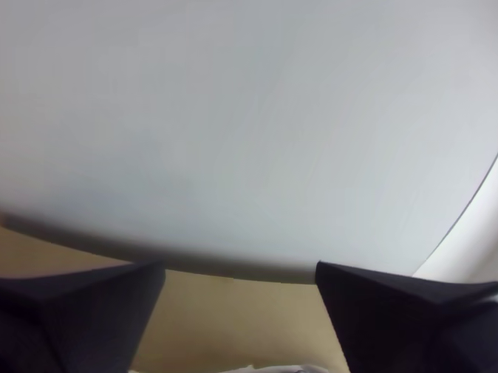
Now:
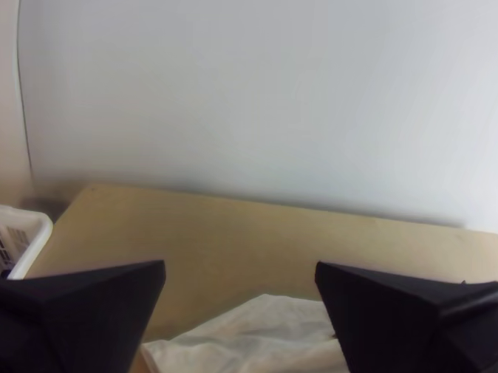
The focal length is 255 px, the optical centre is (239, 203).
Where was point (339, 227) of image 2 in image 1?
[191, 290]
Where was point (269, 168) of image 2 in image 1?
[138, 219]
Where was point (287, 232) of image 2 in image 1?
hidden
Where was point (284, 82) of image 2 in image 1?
[150, 140]
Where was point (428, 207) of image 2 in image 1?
[314, 257]
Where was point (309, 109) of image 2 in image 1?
[175, 168]
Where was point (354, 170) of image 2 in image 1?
[225, 226]
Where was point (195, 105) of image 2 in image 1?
[69, 157]
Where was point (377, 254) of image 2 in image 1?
[224, 322]
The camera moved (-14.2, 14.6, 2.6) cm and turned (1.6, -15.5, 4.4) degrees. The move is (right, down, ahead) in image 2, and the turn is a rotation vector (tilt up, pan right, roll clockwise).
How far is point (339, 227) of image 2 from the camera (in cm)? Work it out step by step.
In image 1: (191, 290)
Lens distortion: too large to triangulate
Estimated depth ≈ 46.4 cm
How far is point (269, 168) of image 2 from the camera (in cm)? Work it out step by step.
In image 1: (138, 219)
Lens distortion: too large to triangulate
Estimated depth ≈ 58.0 cm
